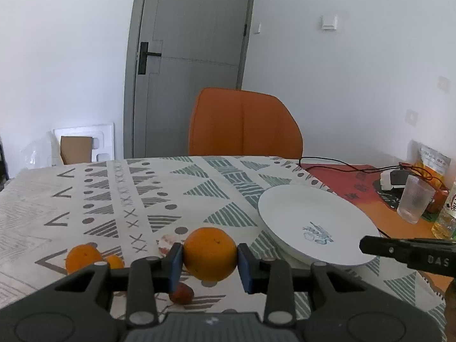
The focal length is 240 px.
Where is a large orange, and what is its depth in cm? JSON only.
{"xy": [209, 249], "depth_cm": 13.0}
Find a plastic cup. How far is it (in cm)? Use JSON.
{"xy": [412, 203], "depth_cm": 42.6}
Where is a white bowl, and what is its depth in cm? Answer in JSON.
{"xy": [313, 223], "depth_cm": 36.9}
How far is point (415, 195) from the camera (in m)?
0.42
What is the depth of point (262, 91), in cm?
149.9
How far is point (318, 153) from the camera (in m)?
1.12
